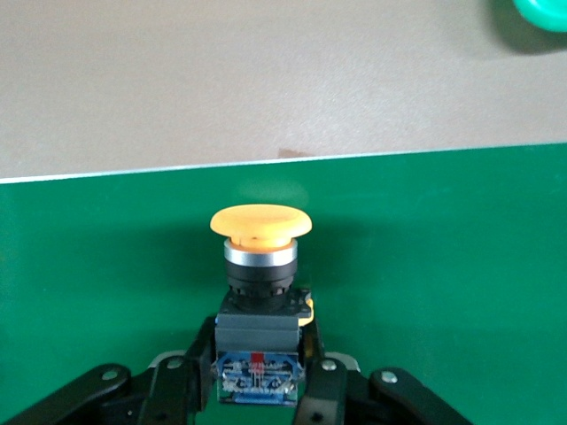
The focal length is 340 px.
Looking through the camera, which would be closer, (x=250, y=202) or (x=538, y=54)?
(x=250, y=202)

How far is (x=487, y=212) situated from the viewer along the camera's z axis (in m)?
0.145

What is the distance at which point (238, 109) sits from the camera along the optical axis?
219 millimetres

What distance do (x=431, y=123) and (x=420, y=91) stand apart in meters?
0.021

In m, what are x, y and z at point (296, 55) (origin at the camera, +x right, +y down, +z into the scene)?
(0.007, -0.099, 0.214)

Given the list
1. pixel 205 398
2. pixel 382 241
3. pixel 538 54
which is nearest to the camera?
pixel 205 398

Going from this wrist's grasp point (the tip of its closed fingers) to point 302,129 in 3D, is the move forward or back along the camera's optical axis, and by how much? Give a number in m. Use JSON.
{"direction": "forward", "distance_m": 0.054}

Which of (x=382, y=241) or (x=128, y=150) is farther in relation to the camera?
(x=128, y=150)

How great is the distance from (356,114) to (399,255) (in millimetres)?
104

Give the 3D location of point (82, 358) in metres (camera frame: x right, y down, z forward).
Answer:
(-0.097, 0.069, 0.162)

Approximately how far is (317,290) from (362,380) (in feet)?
0.146

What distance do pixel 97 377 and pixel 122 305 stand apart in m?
0.055

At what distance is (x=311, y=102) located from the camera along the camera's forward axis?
21.6 centimetres

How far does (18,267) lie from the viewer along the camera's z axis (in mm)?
160

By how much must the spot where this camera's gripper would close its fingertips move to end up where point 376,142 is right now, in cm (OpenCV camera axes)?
(6.8, -10.5, 5.1)

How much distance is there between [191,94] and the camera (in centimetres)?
22.0

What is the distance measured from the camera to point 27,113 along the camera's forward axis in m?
0.228

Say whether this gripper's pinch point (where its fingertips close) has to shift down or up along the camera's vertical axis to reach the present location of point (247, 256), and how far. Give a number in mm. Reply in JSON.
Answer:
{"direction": "up", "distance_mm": 44}

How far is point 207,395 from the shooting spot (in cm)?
13.0

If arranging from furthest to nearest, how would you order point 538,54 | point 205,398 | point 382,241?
1. point 538,54
2. point 382,241
3. point 205,398

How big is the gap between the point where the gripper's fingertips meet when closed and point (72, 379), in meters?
0.095

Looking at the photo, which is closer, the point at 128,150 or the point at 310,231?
the point at 310,231

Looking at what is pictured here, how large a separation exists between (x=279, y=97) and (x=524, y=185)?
14.2 cm

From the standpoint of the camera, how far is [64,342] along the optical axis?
16.2 centimetres

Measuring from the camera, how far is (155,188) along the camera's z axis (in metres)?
0.152

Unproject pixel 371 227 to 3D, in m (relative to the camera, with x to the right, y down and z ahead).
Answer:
(0.037, 0.006, 0.149)

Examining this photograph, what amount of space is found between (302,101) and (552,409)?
20.1 cm
